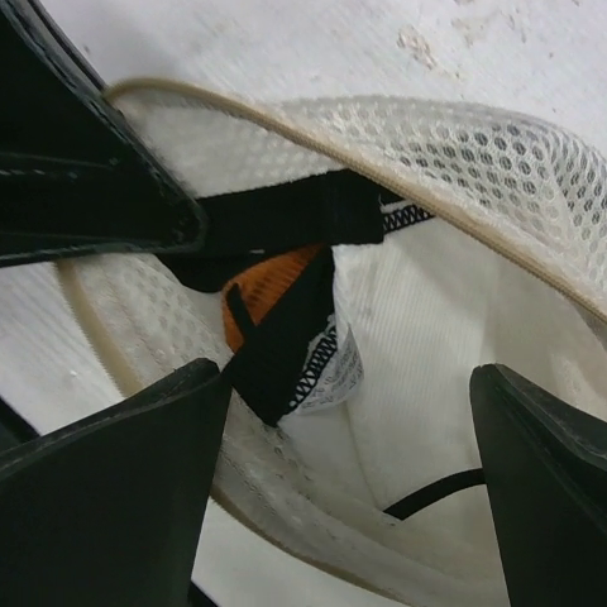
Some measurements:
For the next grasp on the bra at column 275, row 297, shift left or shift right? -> left
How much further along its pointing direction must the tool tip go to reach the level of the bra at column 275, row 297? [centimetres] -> 2.3cm
